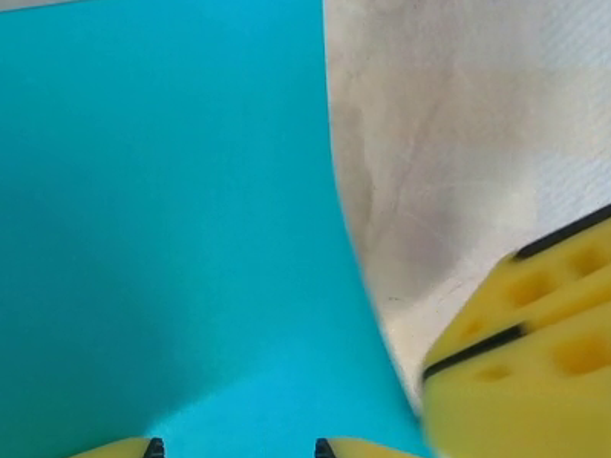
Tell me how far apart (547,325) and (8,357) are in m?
0.09

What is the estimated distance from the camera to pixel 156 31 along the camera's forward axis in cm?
8.0

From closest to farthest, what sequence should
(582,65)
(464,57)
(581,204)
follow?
(464,57)
(582,65)
(581,204)

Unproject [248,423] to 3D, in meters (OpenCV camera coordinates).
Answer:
(-0.010, 0.035, 0.106)

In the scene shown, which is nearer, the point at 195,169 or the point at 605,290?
the point at 195,169

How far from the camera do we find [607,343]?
10.1 cm

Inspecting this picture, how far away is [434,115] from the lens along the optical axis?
14.5cm

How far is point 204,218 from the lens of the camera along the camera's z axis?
0.09 meters

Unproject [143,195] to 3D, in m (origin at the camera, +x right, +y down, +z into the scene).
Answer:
(-0.023, -0.005, 0.083)

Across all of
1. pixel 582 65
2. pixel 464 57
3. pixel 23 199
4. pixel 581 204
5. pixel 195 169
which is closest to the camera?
pixel 23 199

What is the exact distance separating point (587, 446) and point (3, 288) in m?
0.08

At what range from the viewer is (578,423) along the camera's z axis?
92 millimetres

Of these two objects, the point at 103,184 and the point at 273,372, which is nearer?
the point at 103,184

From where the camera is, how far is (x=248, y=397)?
0.10 m

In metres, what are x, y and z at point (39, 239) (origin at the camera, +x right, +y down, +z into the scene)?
(-0.033, 0.001, 0.071)

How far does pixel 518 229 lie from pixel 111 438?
0.508 feet

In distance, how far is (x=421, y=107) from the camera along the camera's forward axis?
5.54 inches

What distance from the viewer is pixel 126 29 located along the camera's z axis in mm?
77

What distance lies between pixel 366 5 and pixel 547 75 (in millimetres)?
102

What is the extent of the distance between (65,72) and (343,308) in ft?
0.25

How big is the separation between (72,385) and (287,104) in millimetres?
57

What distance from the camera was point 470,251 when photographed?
17.6 cm
